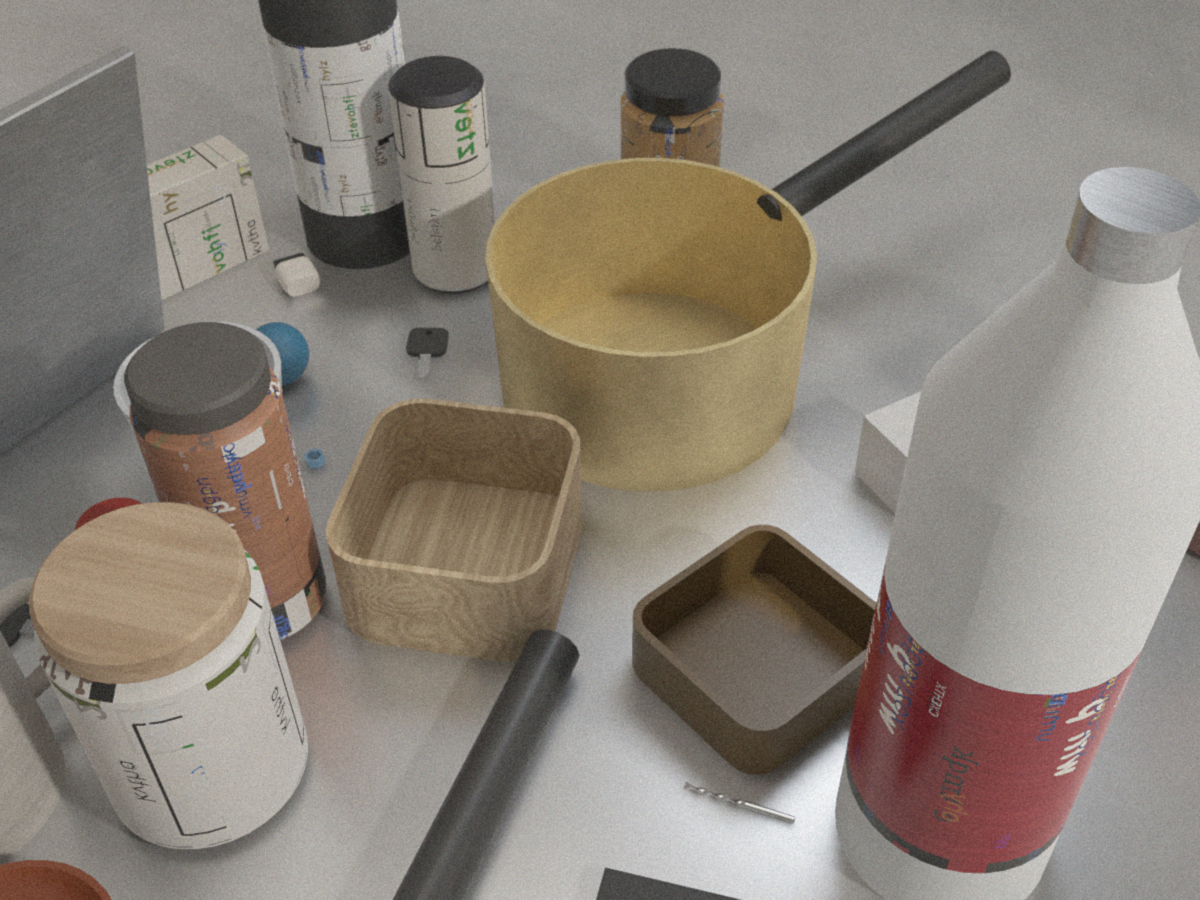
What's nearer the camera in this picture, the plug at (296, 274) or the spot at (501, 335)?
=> The spot at (501, 335).
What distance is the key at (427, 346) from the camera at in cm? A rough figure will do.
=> 79 cm.
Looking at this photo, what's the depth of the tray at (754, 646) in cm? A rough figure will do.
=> 63 cm.
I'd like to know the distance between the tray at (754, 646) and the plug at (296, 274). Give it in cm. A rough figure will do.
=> 37 cm.
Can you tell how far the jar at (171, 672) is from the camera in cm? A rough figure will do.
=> 48 cm.
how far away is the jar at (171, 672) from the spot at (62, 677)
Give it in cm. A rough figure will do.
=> 4 cm.
